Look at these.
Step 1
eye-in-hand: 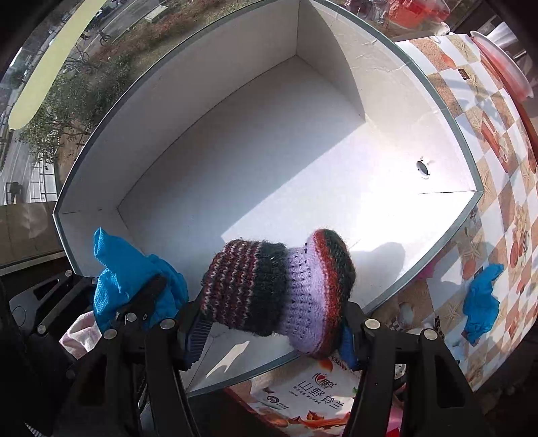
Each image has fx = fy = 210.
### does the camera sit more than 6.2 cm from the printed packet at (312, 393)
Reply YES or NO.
YES

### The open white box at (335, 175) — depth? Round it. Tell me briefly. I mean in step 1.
18 cm, roughly.

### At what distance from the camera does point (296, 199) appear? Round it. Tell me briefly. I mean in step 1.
About 19 cm.

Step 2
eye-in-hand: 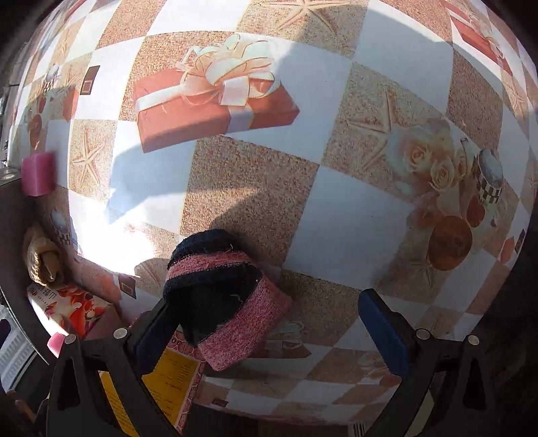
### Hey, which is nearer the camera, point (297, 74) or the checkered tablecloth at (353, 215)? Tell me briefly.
I'd say point (297, 74).

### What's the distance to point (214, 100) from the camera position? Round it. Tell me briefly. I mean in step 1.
Its depth is about 18 cm.

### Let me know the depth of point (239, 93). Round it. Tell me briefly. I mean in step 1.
Around 18 cm.

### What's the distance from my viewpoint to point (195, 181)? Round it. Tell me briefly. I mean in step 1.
Depth: 19 cm.

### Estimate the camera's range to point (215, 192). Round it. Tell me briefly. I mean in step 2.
11 cm or so.

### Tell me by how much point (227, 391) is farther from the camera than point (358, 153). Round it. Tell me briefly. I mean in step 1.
5 cm behind.

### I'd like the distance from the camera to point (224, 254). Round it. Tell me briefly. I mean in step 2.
Looks like 10 cm.

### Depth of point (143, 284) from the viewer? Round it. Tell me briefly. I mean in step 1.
Depth: 12 cm.

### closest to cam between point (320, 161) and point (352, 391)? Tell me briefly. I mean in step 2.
Point (320, 161) is closest.

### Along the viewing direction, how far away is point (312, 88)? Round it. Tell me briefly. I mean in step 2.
Close to 8 cm.

